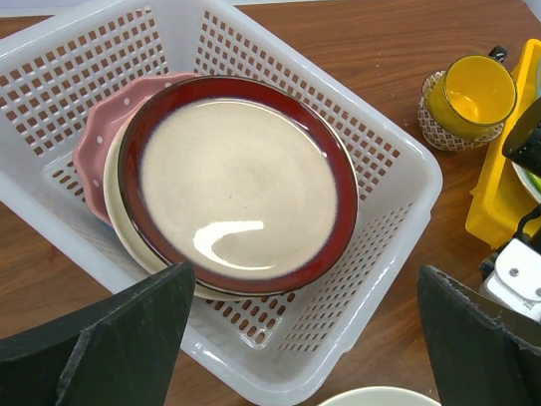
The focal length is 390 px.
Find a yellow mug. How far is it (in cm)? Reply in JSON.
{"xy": [472, 99], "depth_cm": 48.7}
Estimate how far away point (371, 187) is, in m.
0.413
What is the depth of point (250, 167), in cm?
33.8
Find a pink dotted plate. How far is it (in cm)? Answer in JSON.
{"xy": [110, 116], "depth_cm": 35.7}
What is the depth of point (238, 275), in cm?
29.7
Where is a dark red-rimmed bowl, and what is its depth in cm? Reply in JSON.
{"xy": [197, 89], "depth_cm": 33.7}
